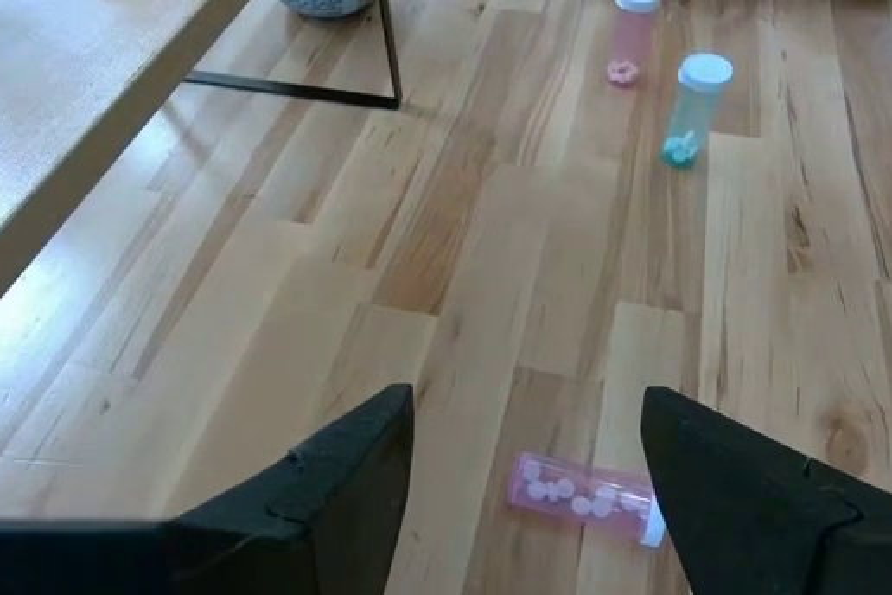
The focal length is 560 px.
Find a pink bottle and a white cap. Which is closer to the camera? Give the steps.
Pink bottle: at (600, 499), depth: about 23.7 cm
White cap: at (704, 75), depth: about 29.8 cm
Comparison: 23.7 < 29.8
Closer to the camera: pink bottle
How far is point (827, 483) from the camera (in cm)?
6.9
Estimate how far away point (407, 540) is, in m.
0.235
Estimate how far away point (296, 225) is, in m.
0.328
